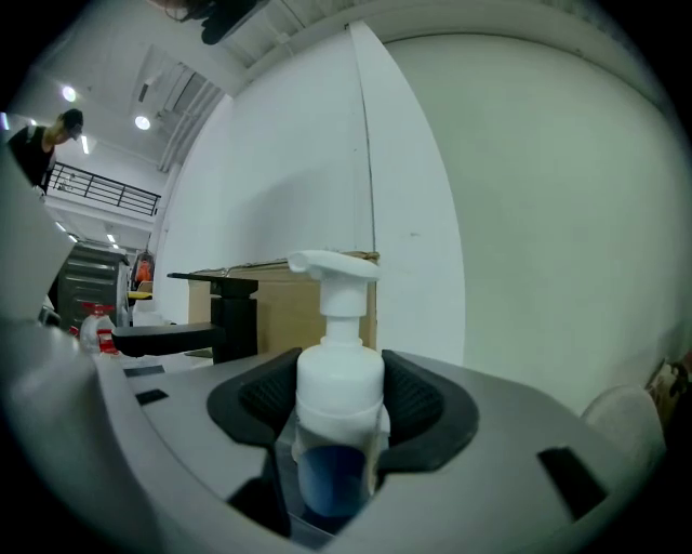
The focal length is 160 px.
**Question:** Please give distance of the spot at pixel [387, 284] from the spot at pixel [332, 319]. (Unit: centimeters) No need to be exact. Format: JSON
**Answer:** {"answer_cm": 11}

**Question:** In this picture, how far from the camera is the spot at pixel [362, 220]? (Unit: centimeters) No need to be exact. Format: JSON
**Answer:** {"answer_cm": 20}

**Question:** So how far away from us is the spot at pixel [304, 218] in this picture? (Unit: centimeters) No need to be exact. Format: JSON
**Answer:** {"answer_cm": 26}

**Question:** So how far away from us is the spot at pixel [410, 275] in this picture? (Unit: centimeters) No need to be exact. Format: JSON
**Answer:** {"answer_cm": 16}

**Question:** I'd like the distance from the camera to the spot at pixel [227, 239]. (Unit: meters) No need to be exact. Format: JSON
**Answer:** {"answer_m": 0.38}

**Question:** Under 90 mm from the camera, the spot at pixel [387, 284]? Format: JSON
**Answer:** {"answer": false}

